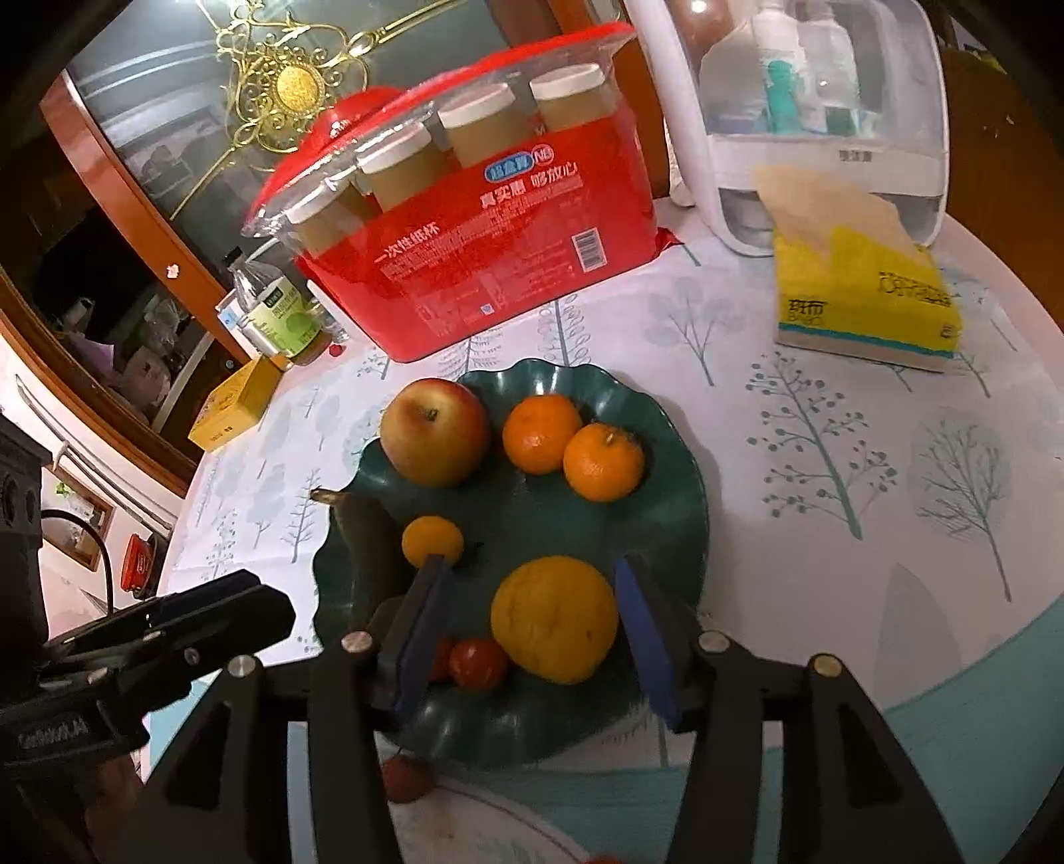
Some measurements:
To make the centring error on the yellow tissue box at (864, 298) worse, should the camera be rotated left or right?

left

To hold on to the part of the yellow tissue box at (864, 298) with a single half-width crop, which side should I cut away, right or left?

left

